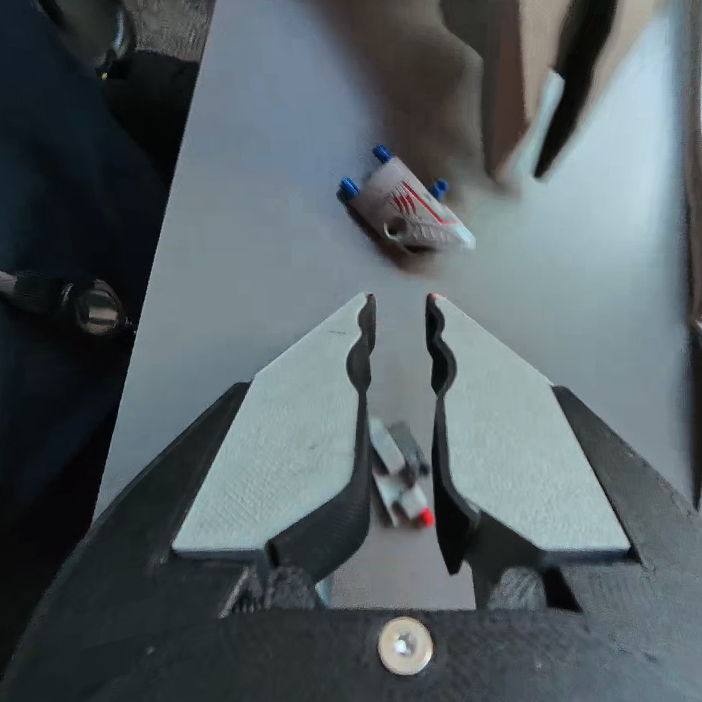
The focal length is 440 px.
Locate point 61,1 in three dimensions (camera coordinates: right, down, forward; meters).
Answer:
(-0.542, -0.678, 0.911)

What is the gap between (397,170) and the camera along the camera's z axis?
167 millimetres

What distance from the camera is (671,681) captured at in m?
0.044

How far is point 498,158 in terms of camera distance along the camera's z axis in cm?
16.4

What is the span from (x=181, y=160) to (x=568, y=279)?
166mm

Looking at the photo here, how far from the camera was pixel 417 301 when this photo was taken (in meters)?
0.179

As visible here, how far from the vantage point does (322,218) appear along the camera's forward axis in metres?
0.177

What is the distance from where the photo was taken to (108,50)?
0.912 metres

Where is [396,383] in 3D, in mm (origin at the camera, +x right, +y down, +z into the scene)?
(20, 12, 174)

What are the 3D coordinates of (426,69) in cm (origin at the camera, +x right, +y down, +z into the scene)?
(3.5, -12.5, 18.9)

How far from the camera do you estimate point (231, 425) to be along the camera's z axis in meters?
0.088

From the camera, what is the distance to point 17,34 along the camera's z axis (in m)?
0.201

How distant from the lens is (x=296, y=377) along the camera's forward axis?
3.91 inches
